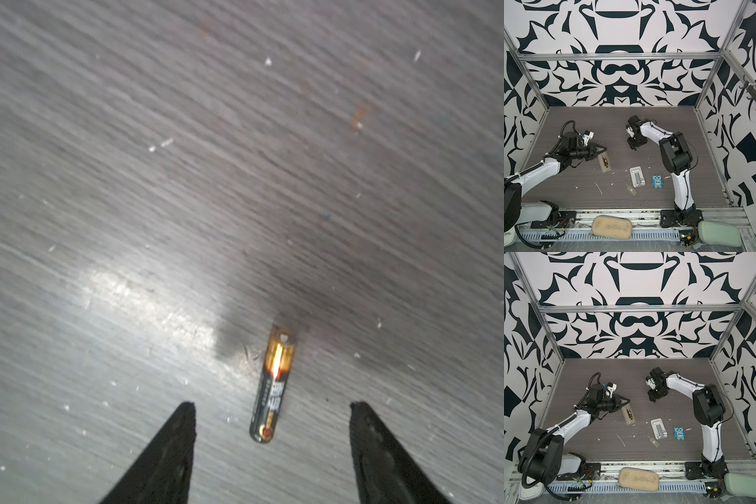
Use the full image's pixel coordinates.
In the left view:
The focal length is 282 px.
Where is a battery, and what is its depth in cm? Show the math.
Location: (273, 383)
Endpoints: (260, 442), (285, 329)
Size in the image = sqrt((285 - 260)**2 + (442 - 329)**2) = 116 px
Physical size ~ 4.5 cm
Distance = focal length * physical size / size in the image = 282 * 4.5 / 116 = 10.9 cm
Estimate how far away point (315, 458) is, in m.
0.124
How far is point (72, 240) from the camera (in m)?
0.104
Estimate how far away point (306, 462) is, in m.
0.125
